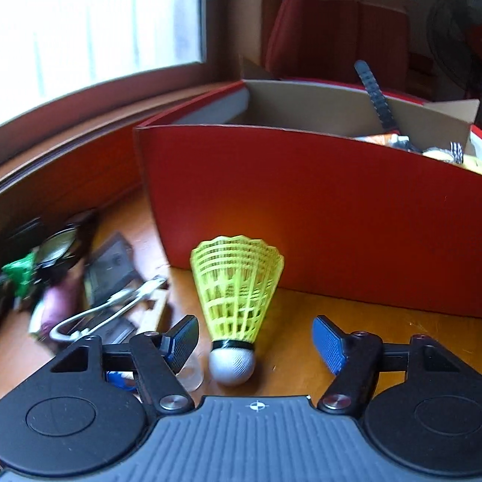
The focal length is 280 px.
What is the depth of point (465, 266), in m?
0.155
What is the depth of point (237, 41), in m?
0.454
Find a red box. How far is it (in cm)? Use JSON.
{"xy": [324, 215], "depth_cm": 16.2}
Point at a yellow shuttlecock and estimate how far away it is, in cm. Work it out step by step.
Location: (237, 297)
Opposite edges: (232, 236), (255, 364)
Span in pixels = √((255 − 232)² + (364 − 236)²) = 130 px
Real span ≈ 7.6 cm
Distance = focal length × real span ÷ span in pixels = 280 × 7.6 ÷ 130 = 16.4 cm
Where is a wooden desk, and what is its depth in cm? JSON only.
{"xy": [381, 326], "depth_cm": 18.6}
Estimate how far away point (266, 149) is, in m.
0.145
